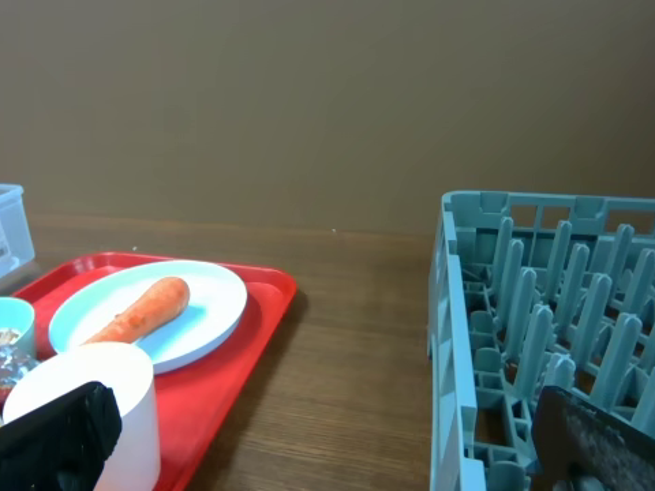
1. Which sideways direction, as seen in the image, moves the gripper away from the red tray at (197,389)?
right
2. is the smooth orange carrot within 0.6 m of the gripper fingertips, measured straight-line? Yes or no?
yes
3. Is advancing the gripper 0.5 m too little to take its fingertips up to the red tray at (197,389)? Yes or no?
no
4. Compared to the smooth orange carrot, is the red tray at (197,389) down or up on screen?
down
